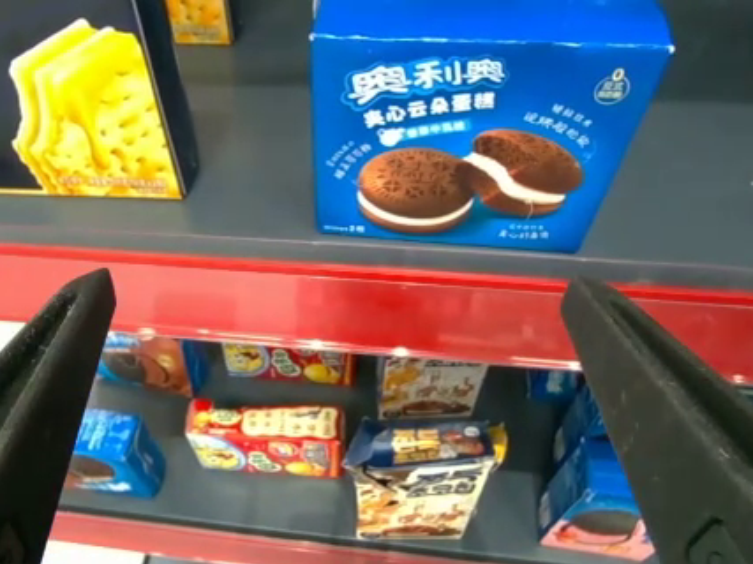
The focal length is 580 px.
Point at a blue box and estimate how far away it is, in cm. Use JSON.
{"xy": [522, 78], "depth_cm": 20.4}
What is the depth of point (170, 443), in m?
0.640
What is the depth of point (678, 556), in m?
0.087
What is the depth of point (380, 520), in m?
0.544
